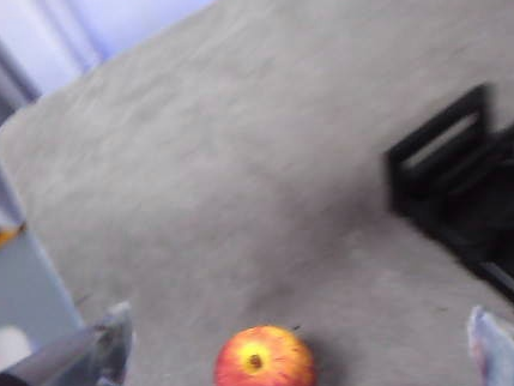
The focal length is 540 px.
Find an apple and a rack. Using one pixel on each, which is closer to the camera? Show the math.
Apple: at (266, 375), depth ≈ 37.6 cm
Rack: at (500, 204), depth ≈ 46.8 cm
Compare the depths: 37.6 < 46.8
Answer: apple
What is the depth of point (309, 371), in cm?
39.3
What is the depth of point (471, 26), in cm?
63.8
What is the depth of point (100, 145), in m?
0.65
